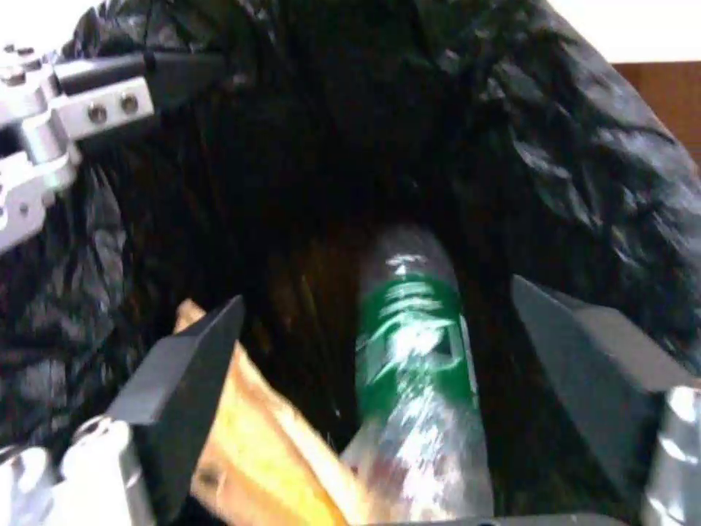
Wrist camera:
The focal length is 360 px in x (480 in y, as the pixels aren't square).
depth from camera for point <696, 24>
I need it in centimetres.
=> Its depth is about 41.6 centimetres.
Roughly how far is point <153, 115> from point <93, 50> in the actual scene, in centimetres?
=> ~2.8 centimetres
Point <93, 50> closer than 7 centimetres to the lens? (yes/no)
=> No
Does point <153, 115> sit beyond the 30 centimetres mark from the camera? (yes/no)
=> No
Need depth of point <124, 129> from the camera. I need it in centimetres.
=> About 15.0 centimetres.
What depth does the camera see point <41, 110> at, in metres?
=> Point <41, 110> sits about 0.124 metres away.
